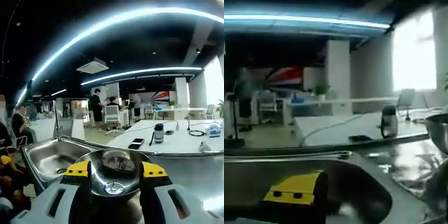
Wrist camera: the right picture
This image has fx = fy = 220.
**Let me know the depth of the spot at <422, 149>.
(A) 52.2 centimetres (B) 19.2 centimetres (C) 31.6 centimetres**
A

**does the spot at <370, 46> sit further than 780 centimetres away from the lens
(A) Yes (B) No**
B

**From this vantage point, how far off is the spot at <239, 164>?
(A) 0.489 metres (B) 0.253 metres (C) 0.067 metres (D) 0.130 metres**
A

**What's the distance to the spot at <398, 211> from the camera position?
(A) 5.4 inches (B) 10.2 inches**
B

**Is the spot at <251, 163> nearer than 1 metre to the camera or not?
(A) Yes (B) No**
A

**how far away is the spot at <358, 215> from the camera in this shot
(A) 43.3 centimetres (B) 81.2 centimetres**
A

